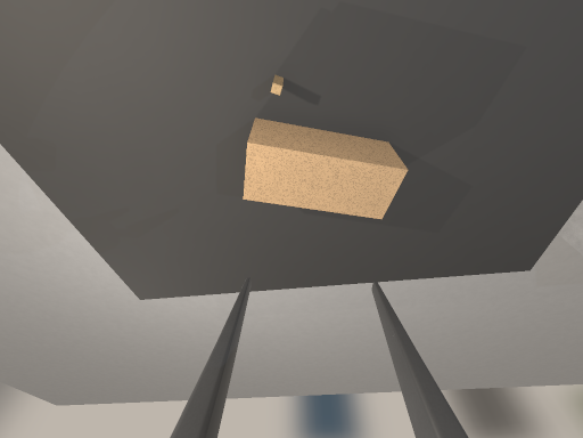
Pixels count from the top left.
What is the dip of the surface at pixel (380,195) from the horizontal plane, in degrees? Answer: 0
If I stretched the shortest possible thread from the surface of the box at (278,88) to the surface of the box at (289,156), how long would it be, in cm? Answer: 5.9
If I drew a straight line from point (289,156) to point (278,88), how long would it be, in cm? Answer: 10.0
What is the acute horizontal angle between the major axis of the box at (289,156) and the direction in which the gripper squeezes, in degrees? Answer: 10
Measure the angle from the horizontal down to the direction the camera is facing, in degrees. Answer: 50
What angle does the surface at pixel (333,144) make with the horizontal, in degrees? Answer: 90
